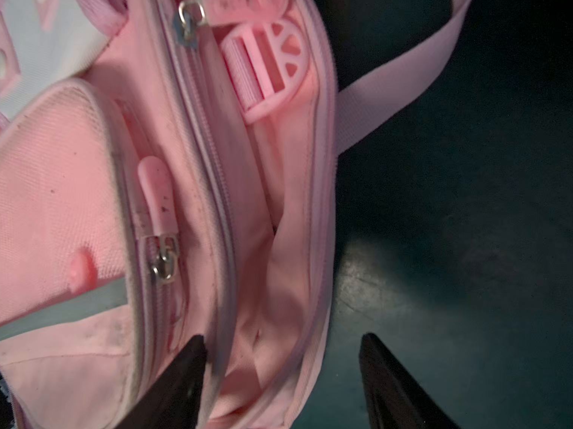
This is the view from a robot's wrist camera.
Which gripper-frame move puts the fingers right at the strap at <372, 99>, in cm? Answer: You'd move 4.2 cm to the right, 8.0 cm up and 6.2 cm forward.
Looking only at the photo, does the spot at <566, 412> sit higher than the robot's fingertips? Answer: No.
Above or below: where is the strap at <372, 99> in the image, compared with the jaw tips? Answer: In the image, the strap at <372, 99> is above the jaw tips.
